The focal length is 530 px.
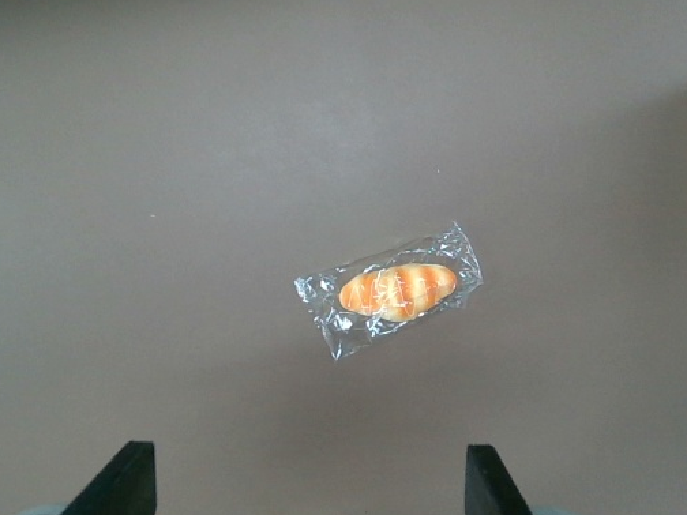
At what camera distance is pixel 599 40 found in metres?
0.603

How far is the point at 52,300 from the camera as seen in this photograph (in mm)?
627

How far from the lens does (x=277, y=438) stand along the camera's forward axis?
0.643 meters

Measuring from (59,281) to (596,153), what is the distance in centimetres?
65.0

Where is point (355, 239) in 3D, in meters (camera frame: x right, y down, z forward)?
(0.014, -0.022, 0.621)

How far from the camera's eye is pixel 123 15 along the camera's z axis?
0.599m

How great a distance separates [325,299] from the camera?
626 mm

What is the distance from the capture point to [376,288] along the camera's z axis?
2.013 feet

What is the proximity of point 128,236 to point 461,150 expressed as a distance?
40.2 centimetres

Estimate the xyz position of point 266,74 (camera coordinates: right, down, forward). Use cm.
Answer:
(-8.8, -21.0, 60.5)

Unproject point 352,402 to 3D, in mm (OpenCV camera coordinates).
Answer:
(11, 175, 639)

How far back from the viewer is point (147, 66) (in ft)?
1.980

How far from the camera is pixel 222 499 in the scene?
64.9 centimetres

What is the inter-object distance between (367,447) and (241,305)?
9.07 inches

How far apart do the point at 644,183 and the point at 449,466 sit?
41.2 centimetres

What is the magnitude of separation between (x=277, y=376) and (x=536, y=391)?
314 millimetres

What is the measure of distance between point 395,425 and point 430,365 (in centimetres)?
8.5

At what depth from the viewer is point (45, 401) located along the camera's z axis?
25.12 inches
